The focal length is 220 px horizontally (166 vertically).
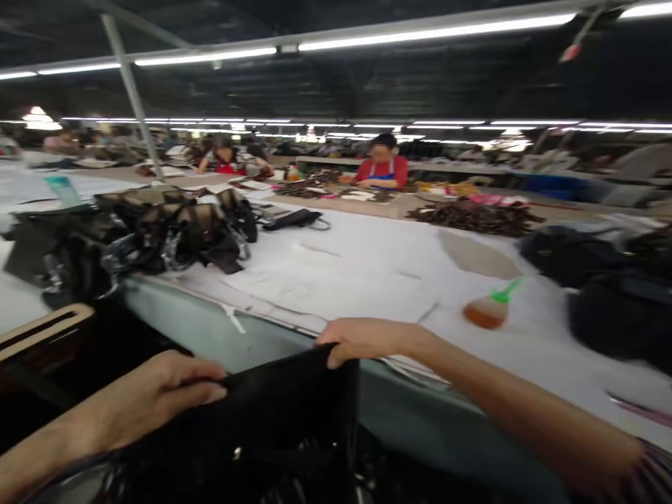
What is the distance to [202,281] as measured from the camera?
19.02 inches

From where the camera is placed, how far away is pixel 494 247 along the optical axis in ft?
3.163

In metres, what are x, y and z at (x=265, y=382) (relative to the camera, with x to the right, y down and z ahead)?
(-0.076, 0.185, 0.232)

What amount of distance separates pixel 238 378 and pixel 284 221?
726mm

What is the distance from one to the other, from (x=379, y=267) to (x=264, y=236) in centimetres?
41.9

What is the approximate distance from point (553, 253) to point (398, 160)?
139.8cm

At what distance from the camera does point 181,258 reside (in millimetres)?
539

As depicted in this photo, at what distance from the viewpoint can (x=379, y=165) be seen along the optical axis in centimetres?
177.1

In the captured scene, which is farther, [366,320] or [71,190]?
[71,190]

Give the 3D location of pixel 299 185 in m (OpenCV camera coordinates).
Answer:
(-0.239, -0.571, 1.357)

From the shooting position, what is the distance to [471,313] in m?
0.526

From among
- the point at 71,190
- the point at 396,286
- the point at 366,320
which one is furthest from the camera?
the point at 71,190

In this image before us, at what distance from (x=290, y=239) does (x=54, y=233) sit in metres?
0.618

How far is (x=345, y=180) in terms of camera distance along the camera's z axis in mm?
1937

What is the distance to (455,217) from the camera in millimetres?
1123

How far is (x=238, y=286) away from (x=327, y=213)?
0.663 m

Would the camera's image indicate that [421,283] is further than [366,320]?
Yes

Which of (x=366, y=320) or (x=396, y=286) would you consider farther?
(x=396, y=286)

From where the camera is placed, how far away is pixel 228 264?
514mm

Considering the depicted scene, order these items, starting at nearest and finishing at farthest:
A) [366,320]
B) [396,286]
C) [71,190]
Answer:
[366,320]
[396,286]
[71,190]

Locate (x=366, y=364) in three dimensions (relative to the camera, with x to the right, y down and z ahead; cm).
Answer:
(4.5, 24.4, 38.7)

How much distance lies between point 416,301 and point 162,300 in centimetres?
59.2

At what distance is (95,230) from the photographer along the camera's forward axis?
0.438m
